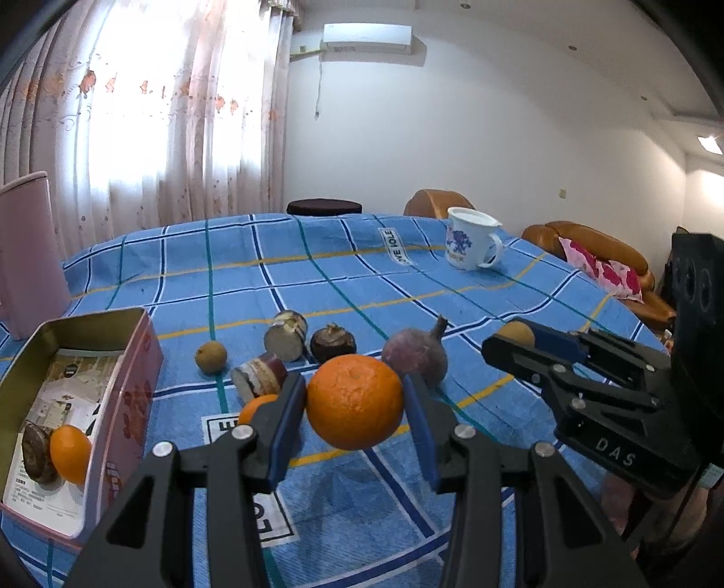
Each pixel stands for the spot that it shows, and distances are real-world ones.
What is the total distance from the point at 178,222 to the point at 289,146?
5.183ft

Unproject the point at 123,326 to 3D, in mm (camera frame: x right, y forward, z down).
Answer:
(-211, 188, 16)

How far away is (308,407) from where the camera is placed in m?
0.11

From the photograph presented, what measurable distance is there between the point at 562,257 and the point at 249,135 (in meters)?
2.79

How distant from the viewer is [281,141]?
2052 millimetres

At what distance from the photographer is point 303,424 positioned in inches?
6.68

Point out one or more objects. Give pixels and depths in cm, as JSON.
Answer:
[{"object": "orange", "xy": [355, 401], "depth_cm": 10.8}, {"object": "blue checked table", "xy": [316, 281], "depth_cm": 36.8}]

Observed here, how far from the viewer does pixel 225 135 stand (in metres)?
1.40

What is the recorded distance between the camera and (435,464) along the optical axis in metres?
0.07

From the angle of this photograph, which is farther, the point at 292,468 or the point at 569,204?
the point at 569,204

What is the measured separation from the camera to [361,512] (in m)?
0.12

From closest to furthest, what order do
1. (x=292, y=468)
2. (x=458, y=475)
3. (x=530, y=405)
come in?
(x=458, y=475)
(x=292, y=468)
(x=530, y=405)

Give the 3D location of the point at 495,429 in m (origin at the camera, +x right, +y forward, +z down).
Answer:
(0.101, 0.166, 0.086)

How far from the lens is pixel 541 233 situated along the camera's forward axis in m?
2.12

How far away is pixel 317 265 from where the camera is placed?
409 millimetres

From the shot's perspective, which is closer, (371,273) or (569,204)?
(371,273)

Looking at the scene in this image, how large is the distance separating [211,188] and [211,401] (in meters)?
1.66

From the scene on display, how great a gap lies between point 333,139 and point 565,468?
2.71m
